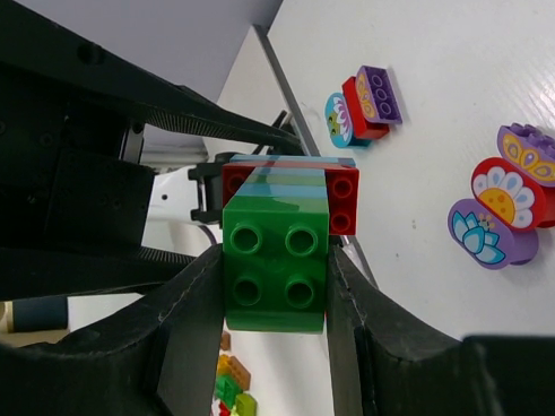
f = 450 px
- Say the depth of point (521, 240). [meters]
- Approximately 0.314 meters
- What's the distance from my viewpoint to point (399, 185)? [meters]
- Approximately 0.447 meters
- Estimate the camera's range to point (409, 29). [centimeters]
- Approximately 42.5 centimeters
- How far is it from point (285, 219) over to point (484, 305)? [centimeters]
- Approximately 30.3 centimeters
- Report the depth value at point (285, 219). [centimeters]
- Approximately 13.2 centimeters
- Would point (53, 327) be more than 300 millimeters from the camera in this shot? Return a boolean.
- True
